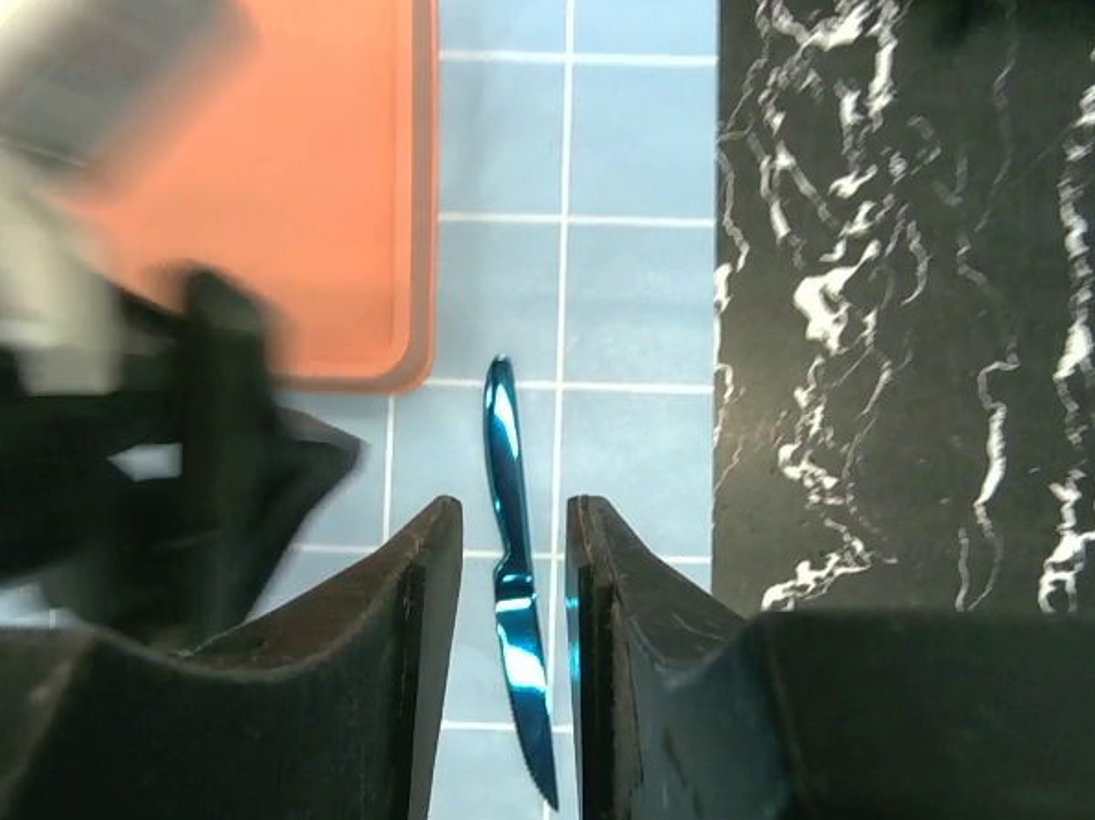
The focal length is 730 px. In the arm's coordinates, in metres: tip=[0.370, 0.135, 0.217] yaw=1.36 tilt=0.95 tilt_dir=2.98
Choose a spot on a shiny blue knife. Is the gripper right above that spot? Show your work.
Shiny blue knife: pixel (517, 612)
Going straight down, the gripper lands at: (551, 491)
Offset right in the image ≈ -0.017 m
Offset up in the image ≈ -0.058 m
Image right, in the arm's axes = (cos(yaw), sin(yaw)) = (cos(1.36), sin(1.36)) = (0.209, 0.978)
Image up, in the arm's axes = (-sin(yaw), cos(yaw)) = (-0.978, 0.209)
Move = offset right × image right + offset up × image up = -0.017 × (0.209, 0.978) + (-0.058) × (-0.978, 0.209) = (0.053, -0.029) m
New position = tip + move = (0.370, 0.135) + (0.053, -0.029) = (0.423, 0.106) m
Distance to move = √(0.053² + (-0.029)²) = 0.060 m
Lined up (within 0.02 m)? 0.060 ≥ 0.02, so no
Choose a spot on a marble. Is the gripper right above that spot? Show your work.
Marble: pixel (930, 273)
Going straight down, the gripper lands at: (551, 491)
Offset right in the image ≈ 0.185 m
Offset up in the image ≈ 0.105 m
Image right, in the arm's axes = (cos(yaw), sin(yaw)) = (cos(1.36), sin(1.36)) = (0.209, 0.978)
Image up, in the arm's axes = (-sin(yaw), cos(yaw)) = (-0.978, 0.209)
Move = offset right × image right + offset up × image up = 0.185 × (0.209, 0.978) + 0.105 × (-0.978, 0.209) = (-0.064, 0.203) m
New position = tip + move = (0.370, 0.135) + (-0.064, 0.203) = (0.306, 0.338) m
Distance to move = √((-0.064)² + 0.203²) = 0.213 m
Lined up (within 0.02 m)? 0.213 ≥ 0.02, so no
